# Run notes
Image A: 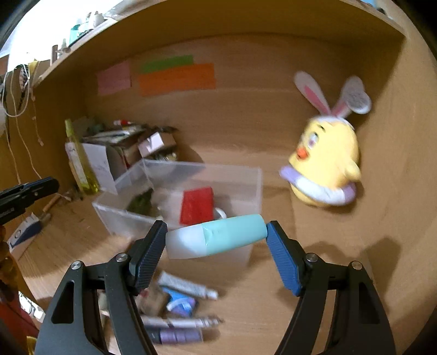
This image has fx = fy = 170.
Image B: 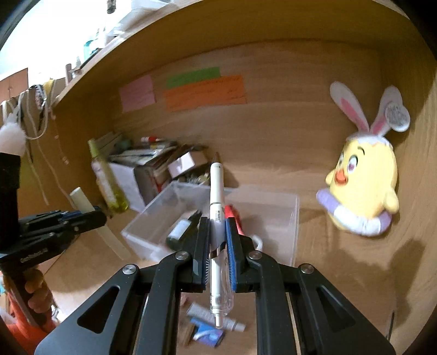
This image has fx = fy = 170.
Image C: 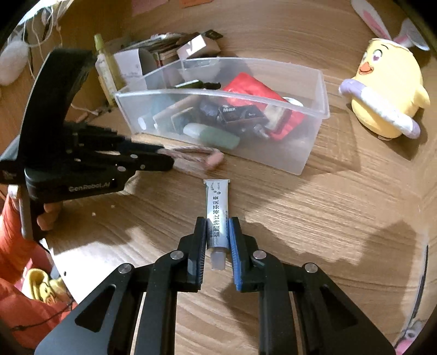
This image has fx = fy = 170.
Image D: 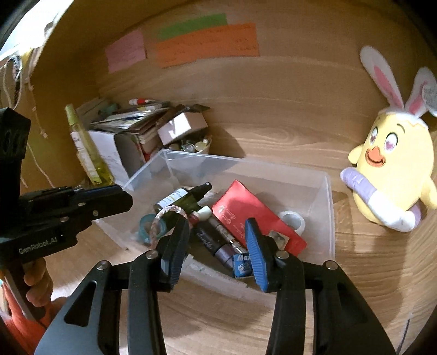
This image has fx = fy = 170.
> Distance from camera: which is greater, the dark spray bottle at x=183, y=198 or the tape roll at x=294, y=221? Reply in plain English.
The dark spray bottle is deeper.
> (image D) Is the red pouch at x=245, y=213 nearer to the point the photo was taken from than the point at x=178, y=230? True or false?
false
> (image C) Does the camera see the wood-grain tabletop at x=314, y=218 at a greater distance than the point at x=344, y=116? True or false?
false
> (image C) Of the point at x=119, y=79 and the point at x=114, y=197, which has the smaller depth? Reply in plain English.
The point at x=114, y=197 is closer to the camera.
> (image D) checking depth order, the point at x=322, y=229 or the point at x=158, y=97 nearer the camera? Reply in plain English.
Looks like the point at x=322, y=229.
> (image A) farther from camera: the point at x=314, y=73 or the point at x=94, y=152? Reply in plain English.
The point at x=94, y=152 lies farther out.
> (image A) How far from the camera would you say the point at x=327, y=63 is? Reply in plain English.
The depth is 24.1 cm.
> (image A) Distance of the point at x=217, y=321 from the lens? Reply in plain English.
It's 14.5 cm away.
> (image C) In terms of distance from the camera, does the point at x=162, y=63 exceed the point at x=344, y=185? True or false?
true
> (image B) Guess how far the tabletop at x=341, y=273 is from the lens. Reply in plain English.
The depth is 17.9 cm.
